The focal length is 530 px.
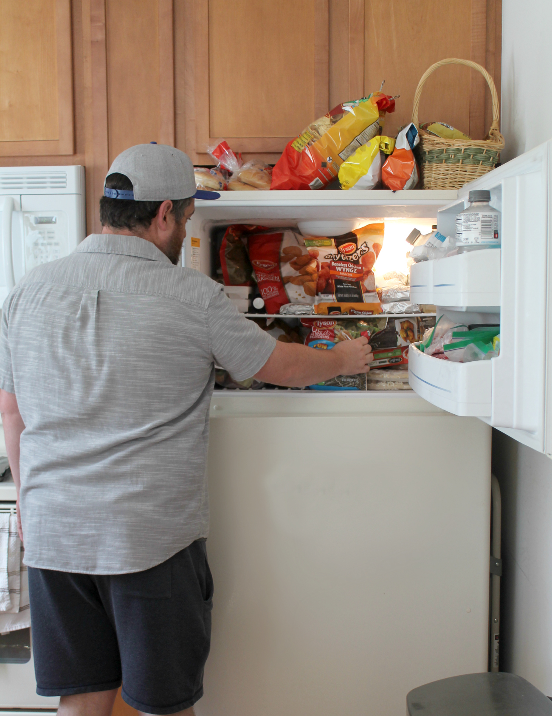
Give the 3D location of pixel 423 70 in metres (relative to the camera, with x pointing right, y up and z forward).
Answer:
(0.41, 0.81, 1.48)

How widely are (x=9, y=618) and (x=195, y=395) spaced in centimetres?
86

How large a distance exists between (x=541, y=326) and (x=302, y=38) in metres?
1.14

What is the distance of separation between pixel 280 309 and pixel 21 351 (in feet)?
2.46

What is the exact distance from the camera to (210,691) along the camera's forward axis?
52.9 inches

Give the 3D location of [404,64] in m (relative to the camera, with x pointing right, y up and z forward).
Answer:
(0.36, 0.83, 1.49)

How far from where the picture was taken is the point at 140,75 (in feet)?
5.09

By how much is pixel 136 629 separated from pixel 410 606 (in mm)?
686

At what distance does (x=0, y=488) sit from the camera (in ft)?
4.52

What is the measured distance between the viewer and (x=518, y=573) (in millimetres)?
1394

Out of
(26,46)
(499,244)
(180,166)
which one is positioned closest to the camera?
(499,244)

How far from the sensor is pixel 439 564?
4.33 ft

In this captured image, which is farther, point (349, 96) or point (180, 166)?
point (349, 96)

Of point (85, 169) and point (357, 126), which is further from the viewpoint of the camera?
point (85, 169)

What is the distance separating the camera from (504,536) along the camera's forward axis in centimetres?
150

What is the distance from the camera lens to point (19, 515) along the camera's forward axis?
3.81 ft

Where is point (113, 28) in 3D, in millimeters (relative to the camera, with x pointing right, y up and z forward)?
(-477, 968, 1549)

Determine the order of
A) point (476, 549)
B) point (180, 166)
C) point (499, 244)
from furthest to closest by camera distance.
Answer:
1. point (476, 549)
2. point (180, 166)
3. point (499, 244)

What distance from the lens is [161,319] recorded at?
38.7 inches

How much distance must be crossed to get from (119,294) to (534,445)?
0.78 m

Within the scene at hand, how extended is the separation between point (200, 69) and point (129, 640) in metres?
1.48

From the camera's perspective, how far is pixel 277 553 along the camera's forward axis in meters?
1.33

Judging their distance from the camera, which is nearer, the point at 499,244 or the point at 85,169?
the point at 499,244
